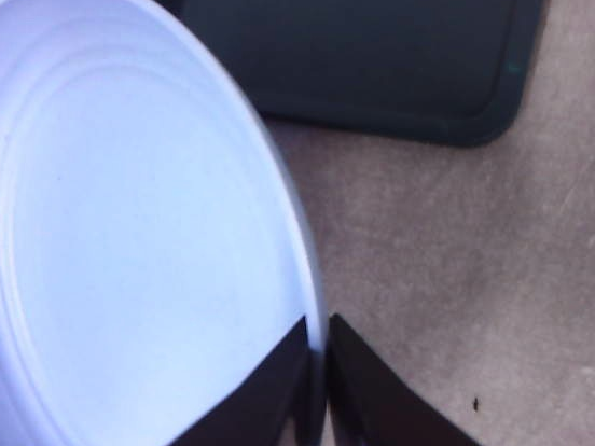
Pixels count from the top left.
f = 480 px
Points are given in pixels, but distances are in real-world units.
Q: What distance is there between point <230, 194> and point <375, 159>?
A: 13.3 centimeters
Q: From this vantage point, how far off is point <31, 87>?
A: 17.5 centimeters
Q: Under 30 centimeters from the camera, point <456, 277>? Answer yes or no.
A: yes
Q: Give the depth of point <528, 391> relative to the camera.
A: 21.1 centimeters
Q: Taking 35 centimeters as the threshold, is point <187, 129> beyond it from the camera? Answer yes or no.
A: no
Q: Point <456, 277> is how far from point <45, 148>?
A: 18.3 centimeters
